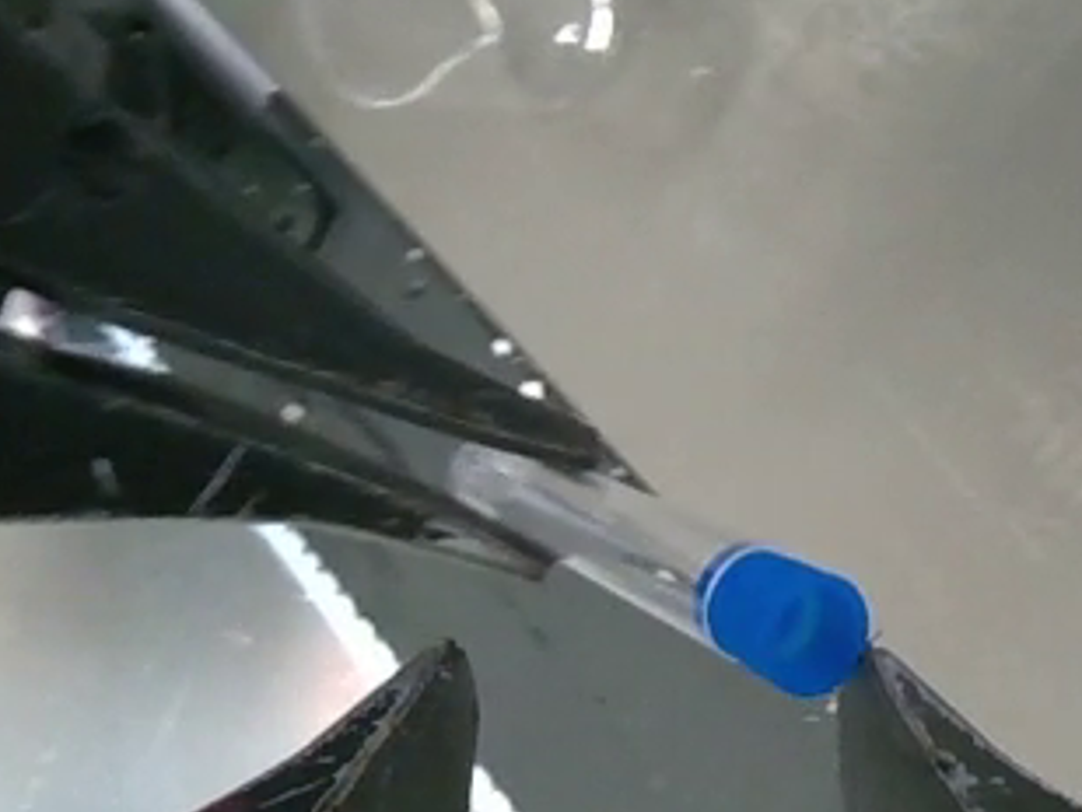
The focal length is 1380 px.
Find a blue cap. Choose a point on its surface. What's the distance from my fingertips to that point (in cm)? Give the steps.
Where the fingertips would meet: pixel (655, 680), depth ≈ 14.9 cm
Blue cap: pixel (779, 614), depth ≈ 14.0 cm
Ahead = object depth - fingertip depth = 14.0 - 14.9 = -0.9 cm
Right of the fingertips ≈ 1.3 cm
Down from the fingertips ≈ -0.8 cm
Straight-line distance = √(ahead² + right² + down²) = √((-0.9)² + 1.3² + (-0.8)²) = 1.8 cm
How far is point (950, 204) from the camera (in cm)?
34.2
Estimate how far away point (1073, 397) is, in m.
0.333
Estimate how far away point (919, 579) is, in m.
0.363
